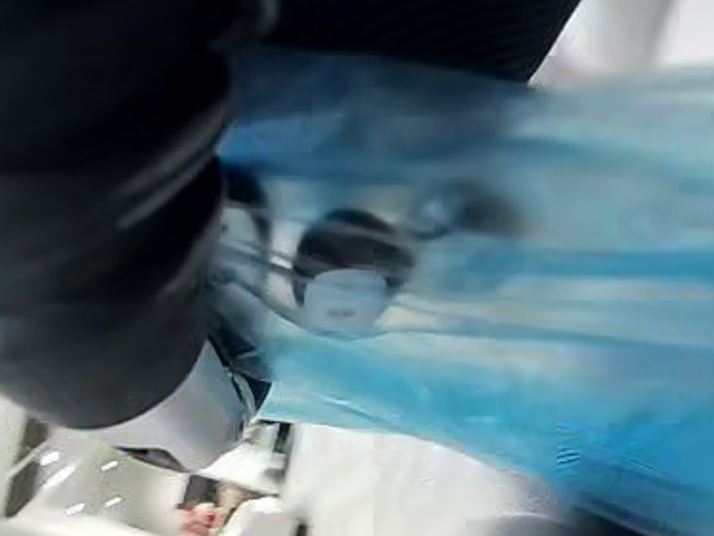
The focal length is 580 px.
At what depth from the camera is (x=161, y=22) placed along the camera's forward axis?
0.145ft

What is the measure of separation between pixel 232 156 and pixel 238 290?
25 mm

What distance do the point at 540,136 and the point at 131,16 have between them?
0.090 metres

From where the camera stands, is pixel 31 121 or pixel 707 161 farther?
pixel 707 161

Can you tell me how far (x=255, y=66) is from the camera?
66 mm

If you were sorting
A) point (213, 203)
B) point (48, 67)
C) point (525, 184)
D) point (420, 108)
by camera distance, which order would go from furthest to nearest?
1. point (525, 184)
2. point (420, 108)
3. point (213, 203)
4. point (48, 67)

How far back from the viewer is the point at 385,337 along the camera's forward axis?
116 mm

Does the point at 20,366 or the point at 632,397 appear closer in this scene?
the point at 20,366

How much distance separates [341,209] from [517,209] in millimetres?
50

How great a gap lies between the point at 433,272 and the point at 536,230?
3.2 cm

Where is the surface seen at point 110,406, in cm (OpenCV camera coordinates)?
(-3.2, 1.8, 7.2)

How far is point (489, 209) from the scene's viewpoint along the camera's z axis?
0.308ft

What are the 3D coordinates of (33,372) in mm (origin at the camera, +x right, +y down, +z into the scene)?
(-34, 11, 57)

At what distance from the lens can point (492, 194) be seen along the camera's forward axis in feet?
0.300

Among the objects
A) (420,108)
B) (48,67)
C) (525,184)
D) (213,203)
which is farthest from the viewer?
(525,184)

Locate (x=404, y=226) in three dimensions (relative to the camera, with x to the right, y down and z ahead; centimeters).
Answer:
(0.7, -0.6, 8.7)

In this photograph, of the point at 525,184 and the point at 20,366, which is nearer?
the point at 20,366

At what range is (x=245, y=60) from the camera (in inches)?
2.53

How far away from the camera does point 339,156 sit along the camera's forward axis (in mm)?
78

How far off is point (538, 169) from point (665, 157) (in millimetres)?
31

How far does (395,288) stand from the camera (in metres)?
0.100

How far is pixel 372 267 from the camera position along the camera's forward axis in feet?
0.287

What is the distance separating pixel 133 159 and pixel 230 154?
0.031m
